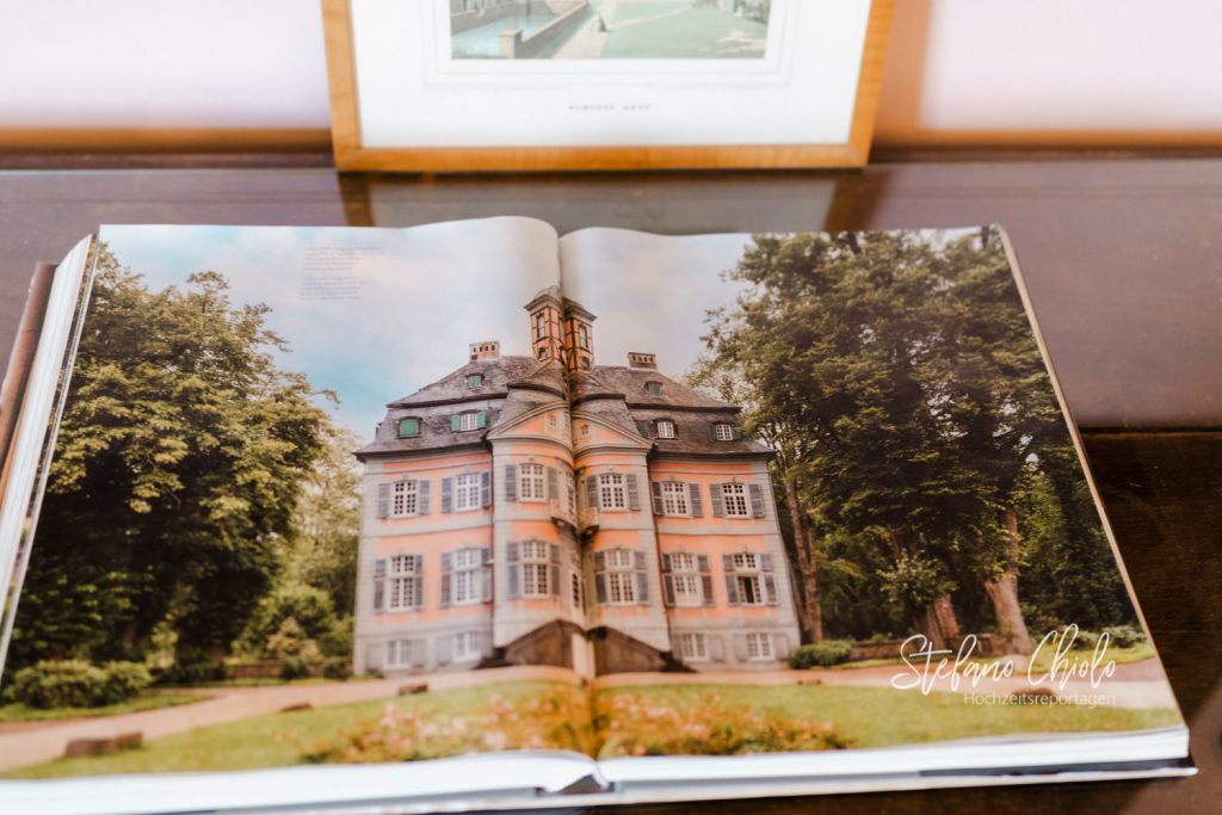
Measure how far the point at x=1004, y=528 and the book page at x=840, y=501 are from each other. Tell me briefly.
Answer:
I'd say 80 mm.
What's the range from the camera to the book page at x=840, y=501? Tell me briefly.
Answer:
Depth: 639 mm.
What's the camera's distance to the point at x=1004, y=528? Tell me briefly.
Answer:
631 mm, roughly.
Estimate the distance between the camera and the point at x=625, y=295. Tell me briefly.
Answer:
The point at x=625, y=295 sits about 710 mm away.
